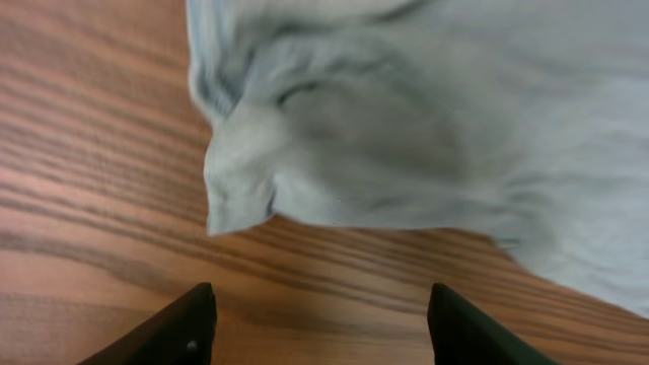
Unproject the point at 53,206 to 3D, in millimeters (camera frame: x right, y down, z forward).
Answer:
(-120, 10, 143)

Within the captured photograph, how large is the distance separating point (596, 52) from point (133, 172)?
0.24 metres

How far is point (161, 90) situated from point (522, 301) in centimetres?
27.4

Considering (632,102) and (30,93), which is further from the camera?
(632,102)

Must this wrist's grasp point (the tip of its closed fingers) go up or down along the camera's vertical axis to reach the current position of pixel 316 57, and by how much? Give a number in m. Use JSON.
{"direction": "up", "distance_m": 0.085}

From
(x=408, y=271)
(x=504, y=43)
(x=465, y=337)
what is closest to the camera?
(x=465, y=337)

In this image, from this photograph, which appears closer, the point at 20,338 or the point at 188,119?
the point at 188,119

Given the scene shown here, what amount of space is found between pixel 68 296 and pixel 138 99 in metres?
0.11

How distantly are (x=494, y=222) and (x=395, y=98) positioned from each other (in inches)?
4.05

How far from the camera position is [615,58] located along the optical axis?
17.5 centimetres

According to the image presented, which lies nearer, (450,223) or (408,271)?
(450,223)

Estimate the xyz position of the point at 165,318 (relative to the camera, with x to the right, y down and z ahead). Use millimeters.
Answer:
(-34, 29, 70)

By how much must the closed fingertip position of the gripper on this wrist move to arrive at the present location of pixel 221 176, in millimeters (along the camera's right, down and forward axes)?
(-38, -36, 29)

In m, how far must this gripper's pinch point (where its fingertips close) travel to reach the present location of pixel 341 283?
0.11

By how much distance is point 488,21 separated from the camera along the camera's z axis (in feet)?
0.50

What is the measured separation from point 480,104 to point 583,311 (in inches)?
8.86

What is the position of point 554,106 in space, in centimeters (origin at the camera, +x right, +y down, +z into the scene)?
(12.6, -4.2, 17.9)

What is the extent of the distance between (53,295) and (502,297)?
10.87 inches

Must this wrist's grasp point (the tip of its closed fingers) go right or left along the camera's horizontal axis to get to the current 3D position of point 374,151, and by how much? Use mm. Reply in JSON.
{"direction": "right", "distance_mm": 24}

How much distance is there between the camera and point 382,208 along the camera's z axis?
163mm

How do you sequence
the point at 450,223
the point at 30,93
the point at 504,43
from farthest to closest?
the point at 450,223
the point at 504,43
the point at 30,93

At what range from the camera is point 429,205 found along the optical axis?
0.17 m

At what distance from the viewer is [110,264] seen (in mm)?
161

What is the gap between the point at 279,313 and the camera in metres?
0.20

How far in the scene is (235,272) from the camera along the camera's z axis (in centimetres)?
17.9

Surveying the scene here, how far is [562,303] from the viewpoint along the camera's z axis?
25.9 centimetres

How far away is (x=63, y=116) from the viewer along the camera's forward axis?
13.0 centimetres
